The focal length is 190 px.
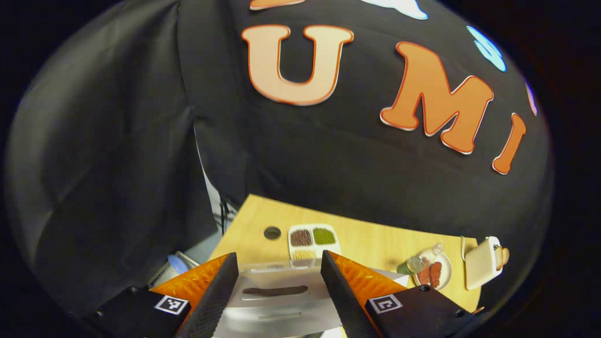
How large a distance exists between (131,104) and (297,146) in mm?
599

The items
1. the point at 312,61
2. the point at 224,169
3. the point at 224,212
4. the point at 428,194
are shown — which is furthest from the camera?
the point at 224,212

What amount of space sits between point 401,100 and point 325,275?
48.9 cm

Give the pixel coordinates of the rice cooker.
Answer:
[278,305]

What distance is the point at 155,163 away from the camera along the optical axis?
1.787 ft

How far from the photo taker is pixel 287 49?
44.3 cm

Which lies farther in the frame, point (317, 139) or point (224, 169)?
point (224, 169)

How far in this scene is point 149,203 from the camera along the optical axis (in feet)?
1.760

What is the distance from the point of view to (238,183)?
0.911 m

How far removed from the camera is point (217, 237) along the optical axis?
3.986 ft

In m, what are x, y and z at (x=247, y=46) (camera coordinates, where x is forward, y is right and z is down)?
(0.476, -0.160, -0.482)

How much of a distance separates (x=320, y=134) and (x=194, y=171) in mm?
655

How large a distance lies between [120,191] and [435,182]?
3.375 ft

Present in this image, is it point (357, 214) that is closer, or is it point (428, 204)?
point (428, 204)

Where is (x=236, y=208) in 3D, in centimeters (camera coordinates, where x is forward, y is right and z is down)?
(104.4, -38.6, 27.1)

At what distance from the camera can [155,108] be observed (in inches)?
18.77

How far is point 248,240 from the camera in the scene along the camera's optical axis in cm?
52.8

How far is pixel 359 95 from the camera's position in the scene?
0.455 meters
